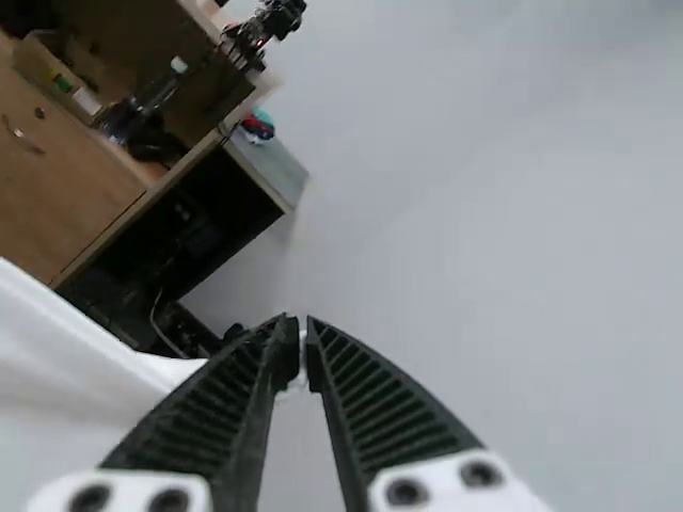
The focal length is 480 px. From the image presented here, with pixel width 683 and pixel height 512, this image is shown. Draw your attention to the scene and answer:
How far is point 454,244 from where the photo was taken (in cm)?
102.4

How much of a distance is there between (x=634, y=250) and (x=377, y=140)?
59.4cm

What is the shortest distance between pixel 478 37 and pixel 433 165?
1.068 ft

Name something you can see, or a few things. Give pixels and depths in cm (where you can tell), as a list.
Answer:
- wooden cabinet (48, 204): 85.5 cm
- pale wall (513, 191): 100.7 cm
- white shirt (75, 363)

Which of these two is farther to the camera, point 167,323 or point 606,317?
point 167,323

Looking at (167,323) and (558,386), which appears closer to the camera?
(558,386)

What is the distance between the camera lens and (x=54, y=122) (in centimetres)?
80.6

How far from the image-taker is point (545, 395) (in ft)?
2.725

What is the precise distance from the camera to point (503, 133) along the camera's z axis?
1060 mm

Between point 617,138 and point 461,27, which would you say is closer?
point 617,138

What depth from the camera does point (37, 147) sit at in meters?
0.820

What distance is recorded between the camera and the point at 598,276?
86.5 centimetres

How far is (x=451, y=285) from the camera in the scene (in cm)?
99.3

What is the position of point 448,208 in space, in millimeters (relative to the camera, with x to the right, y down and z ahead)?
(247, -90, 1057)

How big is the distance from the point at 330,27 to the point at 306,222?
0.503 metres

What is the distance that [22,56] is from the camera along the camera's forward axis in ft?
2.542

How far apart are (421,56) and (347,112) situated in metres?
0.220

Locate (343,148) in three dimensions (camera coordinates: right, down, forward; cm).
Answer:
(1.9, -25.1, 120.3)
